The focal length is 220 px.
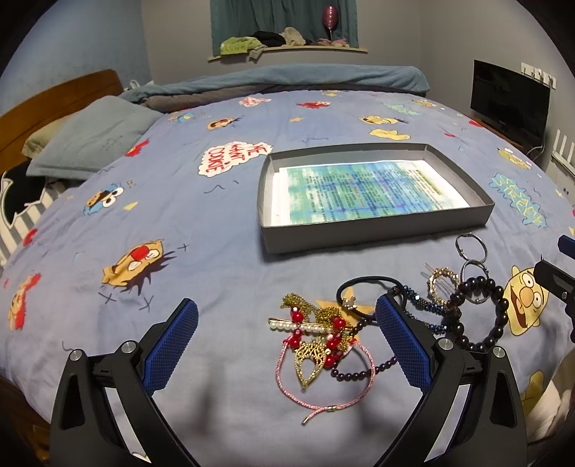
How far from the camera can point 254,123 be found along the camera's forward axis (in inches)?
23.19

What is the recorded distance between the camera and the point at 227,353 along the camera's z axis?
0.506ft

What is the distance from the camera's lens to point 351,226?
0.198 m

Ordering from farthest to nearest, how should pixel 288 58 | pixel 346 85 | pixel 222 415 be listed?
pixel 288 58, pixel 346 85, pixel 222 415

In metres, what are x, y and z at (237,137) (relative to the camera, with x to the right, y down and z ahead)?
(-0.123, -0.250, 0.504)

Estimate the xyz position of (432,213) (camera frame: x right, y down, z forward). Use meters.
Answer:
(0.148, -0.024, 0.190)

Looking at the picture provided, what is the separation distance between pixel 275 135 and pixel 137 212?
1.135 ft

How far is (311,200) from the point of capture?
0.283 meters

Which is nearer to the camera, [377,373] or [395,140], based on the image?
[377,373]

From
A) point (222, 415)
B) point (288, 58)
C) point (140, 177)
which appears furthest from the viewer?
point (288, 58)

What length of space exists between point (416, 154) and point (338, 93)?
2.521ft

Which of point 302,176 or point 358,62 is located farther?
point 358,62

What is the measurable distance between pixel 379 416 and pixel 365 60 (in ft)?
8.647

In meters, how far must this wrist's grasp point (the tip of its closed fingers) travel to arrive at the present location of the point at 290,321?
0.052

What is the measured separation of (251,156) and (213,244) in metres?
0.228

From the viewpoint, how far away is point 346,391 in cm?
13.3

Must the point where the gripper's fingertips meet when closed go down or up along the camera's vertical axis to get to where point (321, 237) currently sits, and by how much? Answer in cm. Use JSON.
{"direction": "up", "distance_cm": 3.5}

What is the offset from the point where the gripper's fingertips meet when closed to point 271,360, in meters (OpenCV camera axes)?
(-0.012, 0.060, 0.020)

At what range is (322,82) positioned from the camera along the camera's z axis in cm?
95.0

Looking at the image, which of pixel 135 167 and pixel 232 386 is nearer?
pixel 232 386

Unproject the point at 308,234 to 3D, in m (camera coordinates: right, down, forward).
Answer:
(0.020, -0.003, 0.204)

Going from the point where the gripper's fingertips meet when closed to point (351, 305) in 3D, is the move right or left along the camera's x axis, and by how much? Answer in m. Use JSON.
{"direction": "right", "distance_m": 0.053}

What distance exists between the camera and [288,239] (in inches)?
8.22

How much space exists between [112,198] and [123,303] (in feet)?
0.996

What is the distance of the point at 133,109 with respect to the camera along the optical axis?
78.9 cm

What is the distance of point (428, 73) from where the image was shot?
1.479 meters

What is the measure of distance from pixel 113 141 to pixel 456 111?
146.2 centimetres
